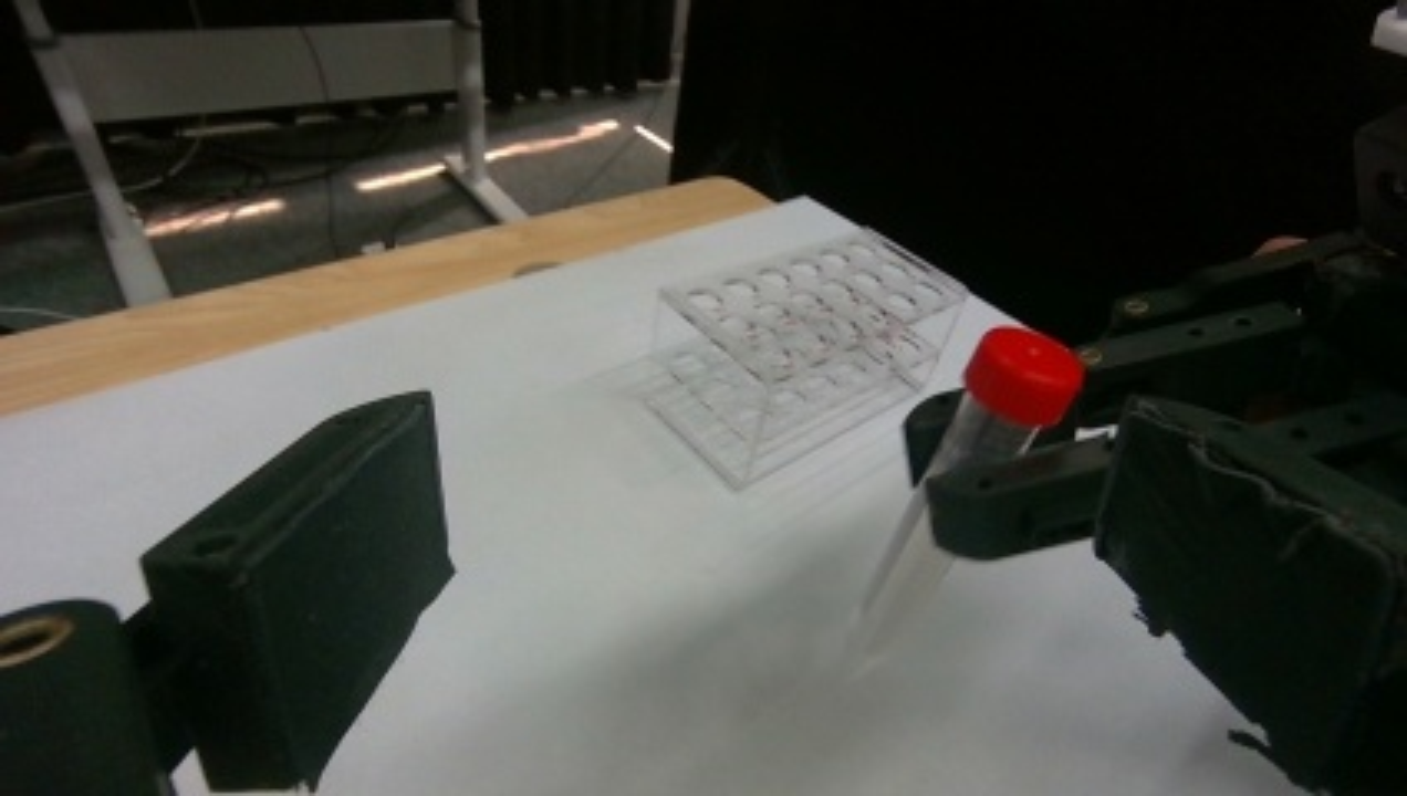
Query: Estimate how far from the lens the red cap at (1023, 376) is. Don't use digits.
Result: one hundred thirty-eight millimetres
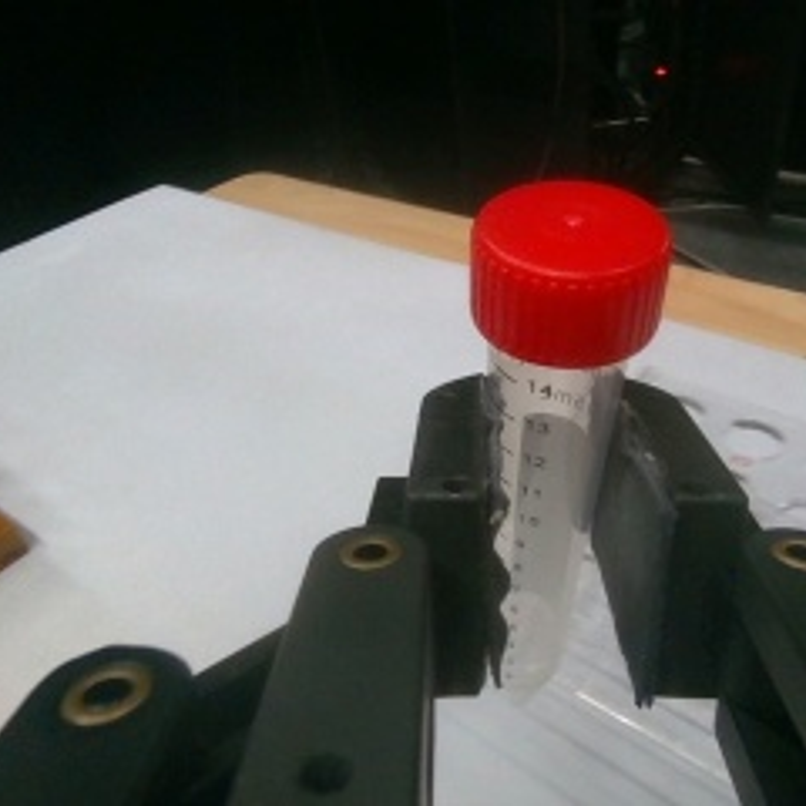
Query: Estimate how far from the lens the red cap at (569, 236) is. Don't use digits.
Result: sixty-four millimetres
